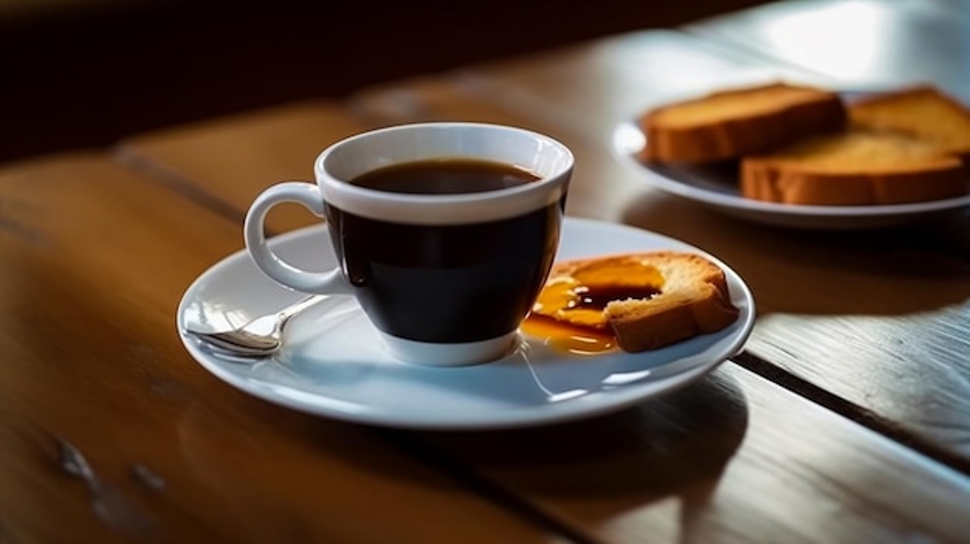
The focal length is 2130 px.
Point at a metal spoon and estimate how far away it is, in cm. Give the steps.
Pixel: (254, 333)
Opposite edges: (205, 349), (327, 296)
Size in the image = √((327 - 205)² + (349 - 296)²) = 133 px
Actual size ≈ 4.0 cm
Distance from the camera = focal length · actual size / size in the image = 2130 · 4.0 / 133 = 64.1 cm
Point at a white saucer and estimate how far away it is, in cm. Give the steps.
Pixel: (442, 395)
Opposite edges: (182, 335), (739, 349)
Size in the image = √((739 - 182)² + (349 - 335)²) = 557 px
Actual size ≈ 16.3 cm
Distance from the camera = focal length · actual size / size in the image = 2130 · 16.3 / 557 = 62.3 cm
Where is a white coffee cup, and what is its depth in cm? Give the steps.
Pixel: (431, 237)
Opposite edges: (245, 237), (558, 231)
Size in the image = √((558 - 245)² + (237 - 231)²) = 313 px
Actual size ≈ 9.2 cm
Distance from the camera = focal length · actual size / size in the image = 2130 · 9.2 / 313 = 62.6 cm
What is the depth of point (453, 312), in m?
0.620
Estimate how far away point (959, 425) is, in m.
0.616
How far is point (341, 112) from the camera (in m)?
0.921
